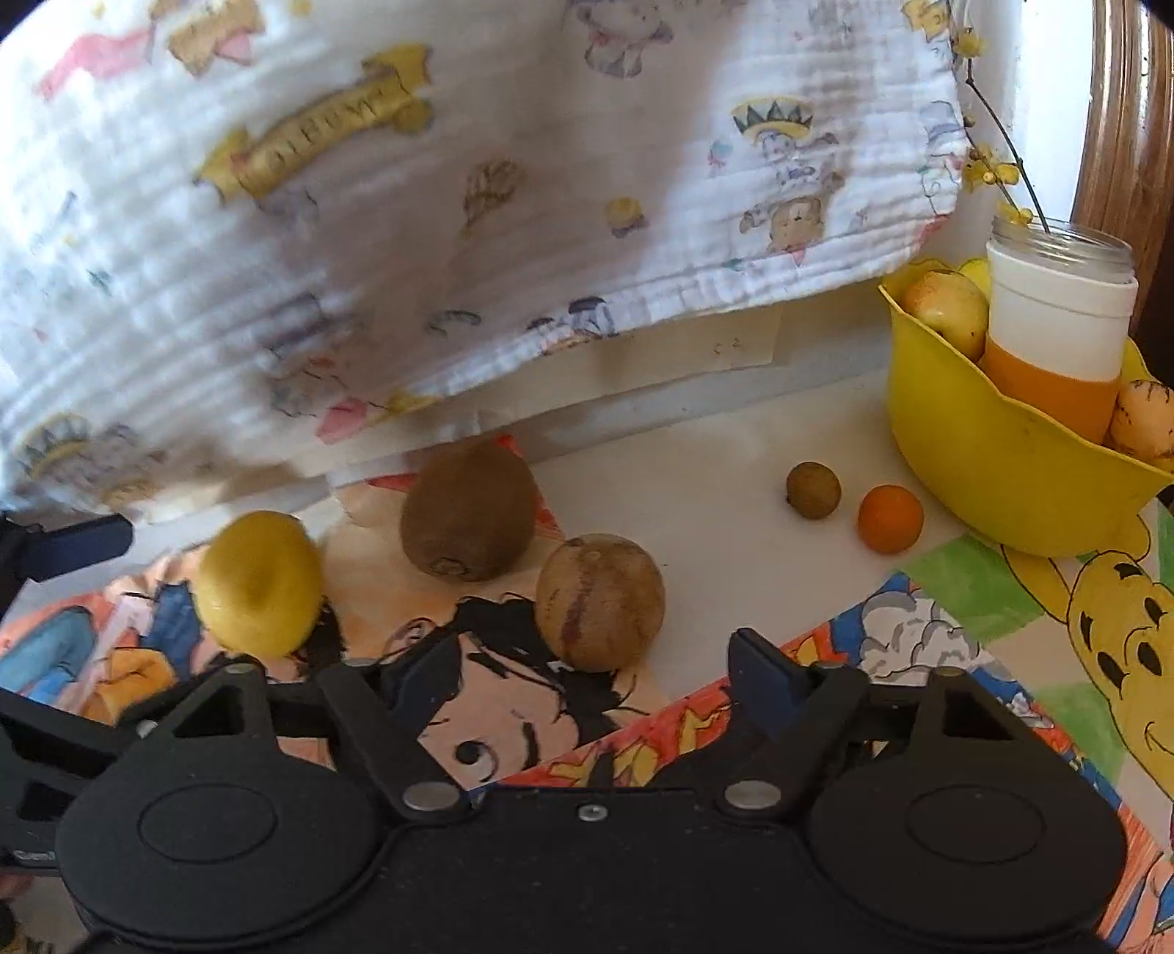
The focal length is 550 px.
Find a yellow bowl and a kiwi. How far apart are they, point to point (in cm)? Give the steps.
Yellow bowl: at (1012, 472), depth ≈ 19.0 cm
Kiwi: at (470, 508), depth ≈ 21.1 cm
Gap in the image plane ≈ 23.3 cm
Depth gap = 21.1 - 19.0 = 2.1 cm
Total distance = sqrt(gap in the image plane^2 + depth gap^2) = sqrt(23.3^2 + 2.1^2) = 23.4 cm
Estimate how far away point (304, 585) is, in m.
0.192
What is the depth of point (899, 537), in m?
0.228
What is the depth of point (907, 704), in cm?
7.6
